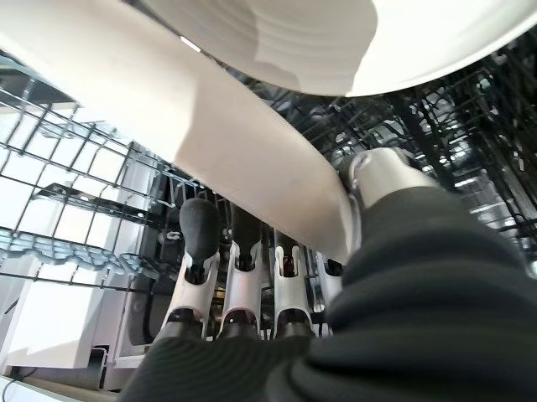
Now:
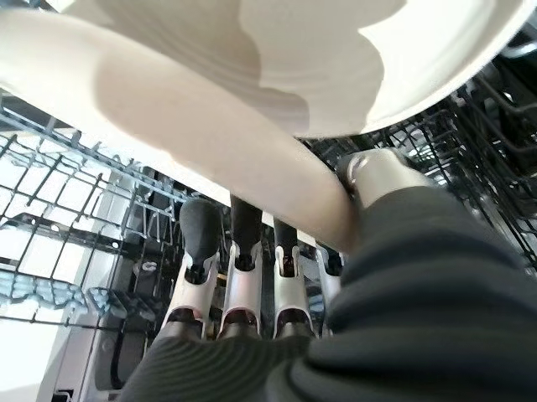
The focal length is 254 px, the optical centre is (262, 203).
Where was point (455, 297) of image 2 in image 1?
on the gripper
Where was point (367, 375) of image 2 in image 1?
on the gripper
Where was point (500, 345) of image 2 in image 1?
on the gripper
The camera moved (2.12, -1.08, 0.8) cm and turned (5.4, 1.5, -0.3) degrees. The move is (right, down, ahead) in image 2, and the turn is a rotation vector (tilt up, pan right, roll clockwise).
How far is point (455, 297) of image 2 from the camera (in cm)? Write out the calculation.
Match in image 1: it moves with the camera, so can't triangulate
Depth ≈ 4.3 cm
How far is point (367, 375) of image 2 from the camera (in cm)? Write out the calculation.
Match in image 1: it moves with the camera, so can't triangulate
Depth ≈ 4.5 cm
